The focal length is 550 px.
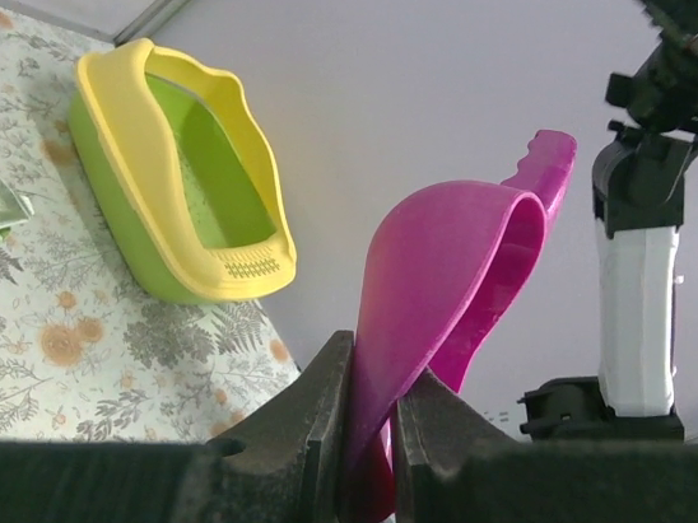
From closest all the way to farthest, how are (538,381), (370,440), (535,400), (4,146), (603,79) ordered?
(370,440), (535,400), (4,146), (603,79), (538,381)

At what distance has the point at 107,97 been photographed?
66.7 cm

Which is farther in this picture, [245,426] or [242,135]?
[242,135]

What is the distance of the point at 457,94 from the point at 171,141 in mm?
428

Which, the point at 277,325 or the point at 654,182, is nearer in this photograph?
the point at 654,182

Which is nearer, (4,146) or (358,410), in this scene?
(358,410)

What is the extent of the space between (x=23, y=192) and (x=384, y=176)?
495 mm

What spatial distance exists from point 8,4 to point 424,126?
60.2cm

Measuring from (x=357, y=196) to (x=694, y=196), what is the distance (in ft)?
1.615

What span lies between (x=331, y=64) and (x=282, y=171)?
0.631 ft

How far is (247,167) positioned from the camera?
2.924 ft

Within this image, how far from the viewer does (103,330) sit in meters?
0.611

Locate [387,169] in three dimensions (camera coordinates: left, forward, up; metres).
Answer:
(-0.063, 0.880, 0.147)

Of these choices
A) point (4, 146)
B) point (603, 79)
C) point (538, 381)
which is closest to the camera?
point (4, 146)

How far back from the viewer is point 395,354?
0.112 meters

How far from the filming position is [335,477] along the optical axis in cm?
10.0

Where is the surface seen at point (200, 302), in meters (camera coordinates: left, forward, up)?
(0.188, 0.707, -0.052)

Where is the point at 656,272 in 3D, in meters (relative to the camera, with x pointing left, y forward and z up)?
(-0.253, 0.435, -0.009)

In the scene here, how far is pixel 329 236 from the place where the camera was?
927 millimetres

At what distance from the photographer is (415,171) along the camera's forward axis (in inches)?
34.08

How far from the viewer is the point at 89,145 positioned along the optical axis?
2.264 feet

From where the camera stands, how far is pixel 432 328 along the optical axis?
11.1 cm

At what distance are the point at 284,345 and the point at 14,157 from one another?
0.459m
